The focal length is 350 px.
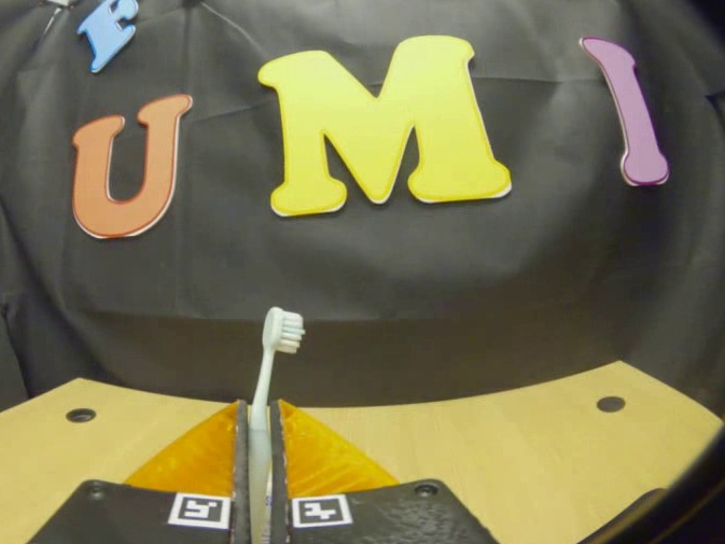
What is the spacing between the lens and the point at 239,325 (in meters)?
0.511

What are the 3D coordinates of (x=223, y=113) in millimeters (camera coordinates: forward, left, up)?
(504, 225, 312)

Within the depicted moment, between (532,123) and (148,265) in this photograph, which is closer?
(532,123)

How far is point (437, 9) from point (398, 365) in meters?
0.701

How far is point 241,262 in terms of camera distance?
507mm

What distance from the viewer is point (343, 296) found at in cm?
50.4

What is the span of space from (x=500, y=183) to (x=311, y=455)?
47.6 cm

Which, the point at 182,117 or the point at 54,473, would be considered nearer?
the point at 54,473

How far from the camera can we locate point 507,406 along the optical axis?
493 millimetres

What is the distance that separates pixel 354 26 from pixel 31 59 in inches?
39.13

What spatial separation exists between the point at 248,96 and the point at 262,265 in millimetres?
331

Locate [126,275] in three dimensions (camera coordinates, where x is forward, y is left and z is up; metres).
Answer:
(0.516, 0.417, -0.013)

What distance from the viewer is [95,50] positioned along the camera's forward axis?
1.655 feet

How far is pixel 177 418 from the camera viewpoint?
1.551ft

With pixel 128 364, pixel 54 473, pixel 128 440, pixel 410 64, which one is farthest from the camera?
pixel 128 364

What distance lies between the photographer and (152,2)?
476 mm

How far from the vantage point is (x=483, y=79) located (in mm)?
448

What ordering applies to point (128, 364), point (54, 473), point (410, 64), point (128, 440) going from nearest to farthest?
1. point (54, 473)
2. point (128, 440)
3. point (410, 64)
4. point (128, 364)

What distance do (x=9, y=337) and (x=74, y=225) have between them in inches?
17.62

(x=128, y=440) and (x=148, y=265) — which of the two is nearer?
(x=128, y=440)

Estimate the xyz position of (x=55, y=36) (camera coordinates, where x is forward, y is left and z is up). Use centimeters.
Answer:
(47.6, 85.2, 83.0)

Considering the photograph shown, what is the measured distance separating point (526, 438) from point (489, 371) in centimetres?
15.3

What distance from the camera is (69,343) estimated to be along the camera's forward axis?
1.779 ft
